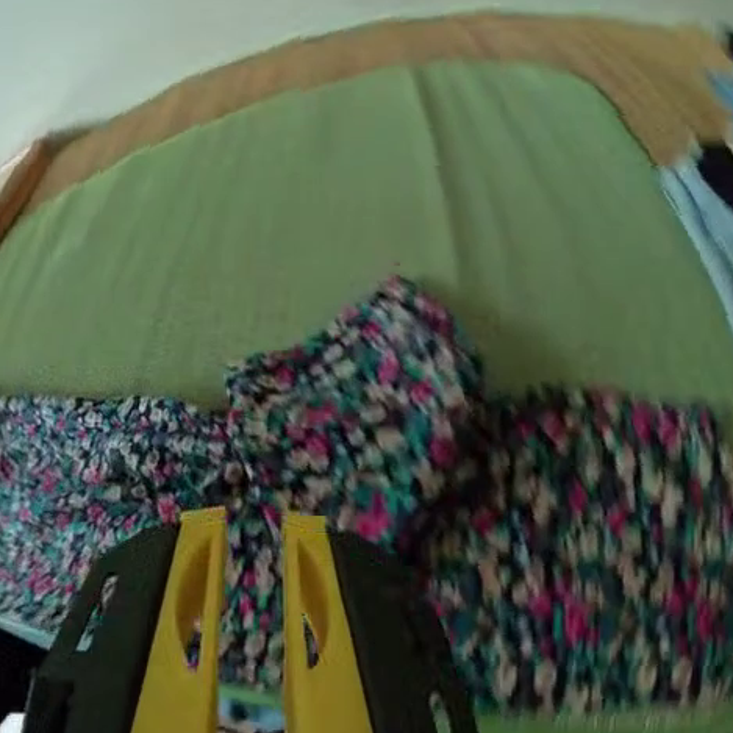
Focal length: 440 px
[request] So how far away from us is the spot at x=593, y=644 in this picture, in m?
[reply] I'd say 0.149 metres.
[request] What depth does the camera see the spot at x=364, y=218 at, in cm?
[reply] Roughly 33.0 centimetres from the viewpoint.
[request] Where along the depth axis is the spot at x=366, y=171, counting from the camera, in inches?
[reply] About 14.5 inches from the camera.
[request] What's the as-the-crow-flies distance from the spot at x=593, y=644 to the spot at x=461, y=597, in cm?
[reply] Around 6.1 centimetres.
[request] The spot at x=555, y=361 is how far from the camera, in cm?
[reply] 23.4 centimetres, roughly.
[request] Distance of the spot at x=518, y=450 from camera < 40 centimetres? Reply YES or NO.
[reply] YES
